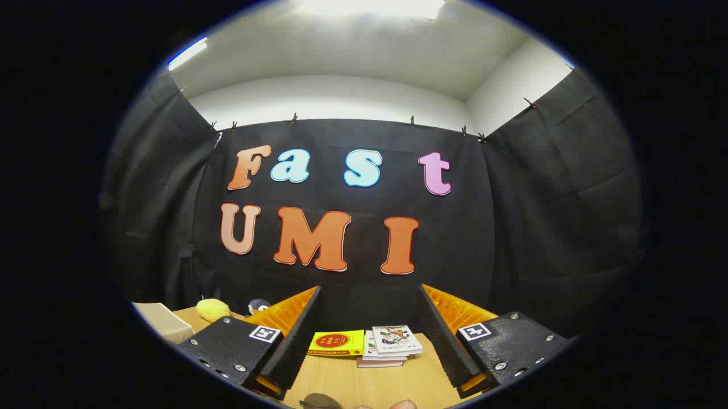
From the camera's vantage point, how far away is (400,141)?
1.03 meters

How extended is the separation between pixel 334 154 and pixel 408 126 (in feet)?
1.73

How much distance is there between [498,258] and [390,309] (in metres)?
0.66

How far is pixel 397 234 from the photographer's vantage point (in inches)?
34.06

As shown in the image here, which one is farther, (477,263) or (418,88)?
(418,88)

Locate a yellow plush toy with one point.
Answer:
(212, 309)

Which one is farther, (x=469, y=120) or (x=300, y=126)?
(x=469, y=120)

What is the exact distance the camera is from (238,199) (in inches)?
34.87

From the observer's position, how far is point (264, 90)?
1.33 metres

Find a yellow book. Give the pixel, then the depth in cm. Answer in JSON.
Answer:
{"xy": [336, 342], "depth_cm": 49.0}

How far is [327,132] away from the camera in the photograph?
1.03 m

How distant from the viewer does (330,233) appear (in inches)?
33.39

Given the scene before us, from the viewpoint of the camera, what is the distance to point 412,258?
836 millimetres

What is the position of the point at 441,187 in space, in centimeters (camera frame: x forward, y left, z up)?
(94.5, -37.8, 15.2)

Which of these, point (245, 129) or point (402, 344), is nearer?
point (402, 344)

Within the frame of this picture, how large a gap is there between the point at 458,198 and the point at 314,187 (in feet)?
2.50

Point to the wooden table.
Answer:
[375, 386]

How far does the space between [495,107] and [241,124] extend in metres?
2.28

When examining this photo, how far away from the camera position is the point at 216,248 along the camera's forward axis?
81.4 centimetres

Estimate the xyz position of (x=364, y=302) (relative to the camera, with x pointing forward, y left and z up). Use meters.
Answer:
(0.758, 0.028, -0.473)
